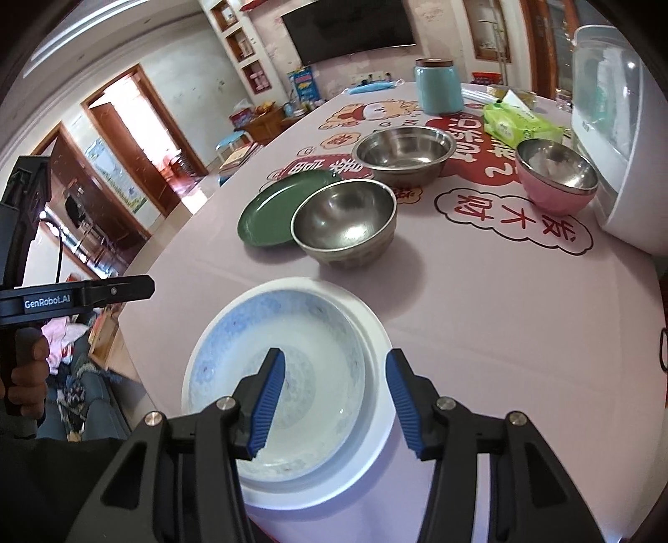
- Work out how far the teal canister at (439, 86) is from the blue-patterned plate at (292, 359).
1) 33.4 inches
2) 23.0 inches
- 2
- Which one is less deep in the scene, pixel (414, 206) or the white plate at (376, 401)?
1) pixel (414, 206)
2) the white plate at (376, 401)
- 2
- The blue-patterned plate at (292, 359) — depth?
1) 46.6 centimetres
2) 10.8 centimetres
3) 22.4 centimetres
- 3
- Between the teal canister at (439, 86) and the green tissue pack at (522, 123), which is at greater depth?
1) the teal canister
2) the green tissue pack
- 1
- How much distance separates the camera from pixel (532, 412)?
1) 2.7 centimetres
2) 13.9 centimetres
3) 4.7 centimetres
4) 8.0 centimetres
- 2
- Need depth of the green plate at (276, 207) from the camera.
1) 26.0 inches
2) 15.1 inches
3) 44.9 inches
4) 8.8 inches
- 2
